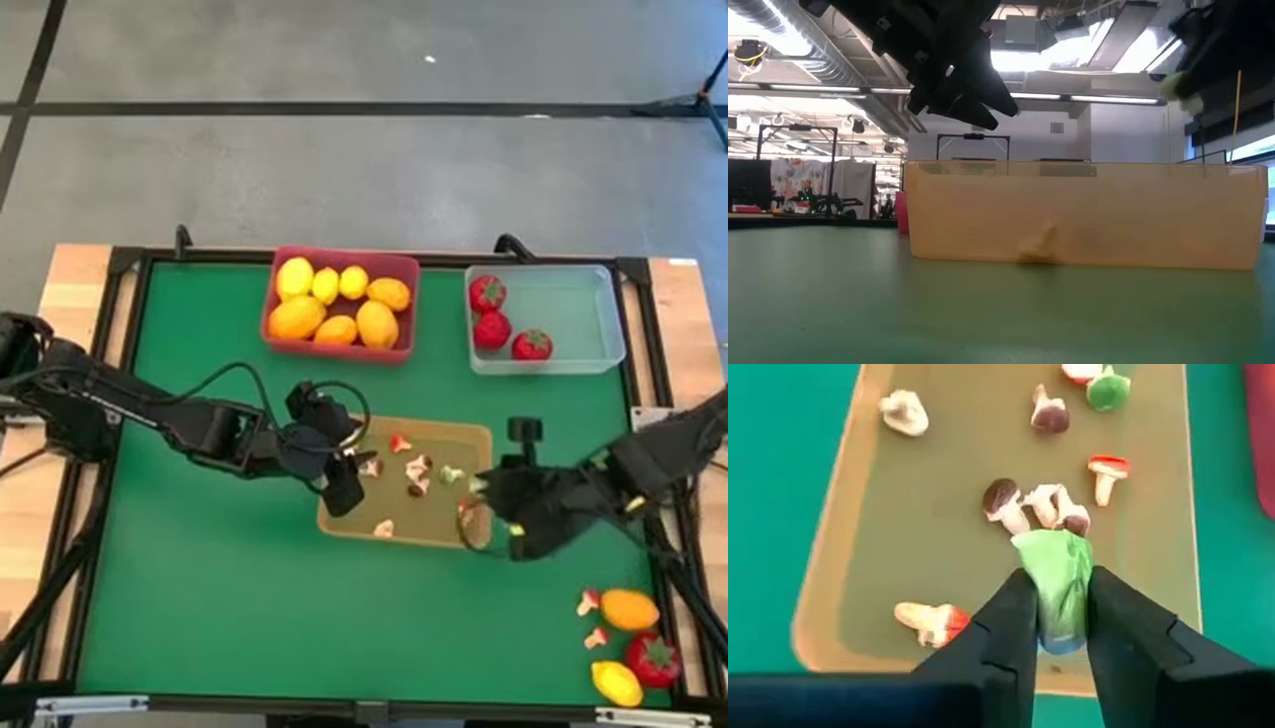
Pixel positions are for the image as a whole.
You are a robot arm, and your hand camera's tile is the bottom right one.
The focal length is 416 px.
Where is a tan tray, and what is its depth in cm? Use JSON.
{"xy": [866, 530], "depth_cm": 23.6}
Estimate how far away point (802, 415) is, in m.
0.246
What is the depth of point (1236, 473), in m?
0.337
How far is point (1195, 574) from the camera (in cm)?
21.4
